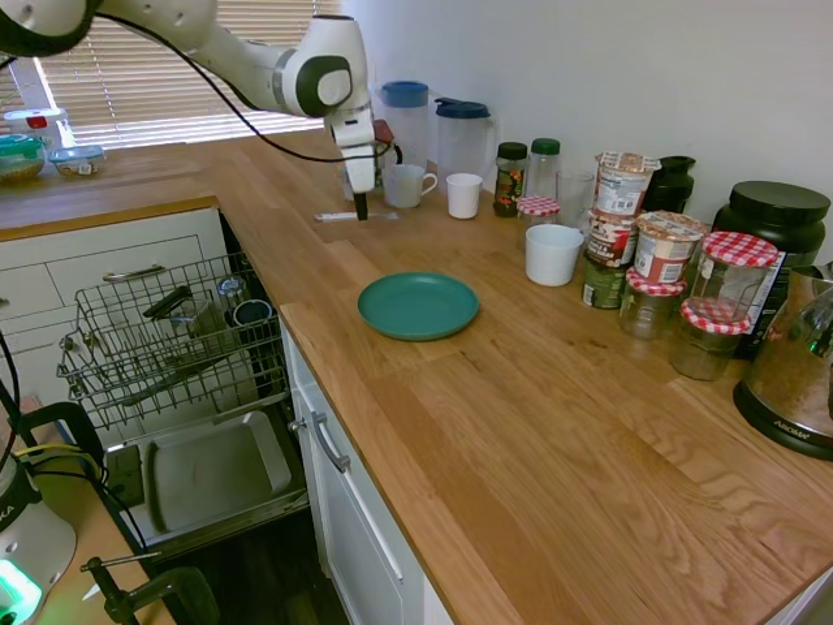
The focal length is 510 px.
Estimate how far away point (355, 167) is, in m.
0.83
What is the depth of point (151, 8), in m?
0.52
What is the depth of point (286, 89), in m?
0.73
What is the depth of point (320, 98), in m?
0.74
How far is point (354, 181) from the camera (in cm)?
84.3
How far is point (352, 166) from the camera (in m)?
0.83
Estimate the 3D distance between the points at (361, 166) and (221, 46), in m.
0.26
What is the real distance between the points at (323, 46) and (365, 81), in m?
0.10
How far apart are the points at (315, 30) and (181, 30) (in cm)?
24.7
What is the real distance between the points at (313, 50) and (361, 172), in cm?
19.1
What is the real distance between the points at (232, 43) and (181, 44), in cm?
16.9
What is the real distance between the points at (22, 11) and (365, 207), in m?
0.62
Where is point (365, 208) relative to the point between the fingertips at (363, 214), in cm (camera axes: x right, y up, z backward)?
0.5, 0.6, 2.1
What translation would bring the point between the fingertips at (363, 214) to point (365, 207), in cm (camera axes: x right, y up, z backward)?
0.5, 0.8, 2.3
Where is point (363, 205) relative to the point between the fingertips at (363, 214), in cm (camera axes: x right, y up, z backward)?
0.3, 1.2, 2.9
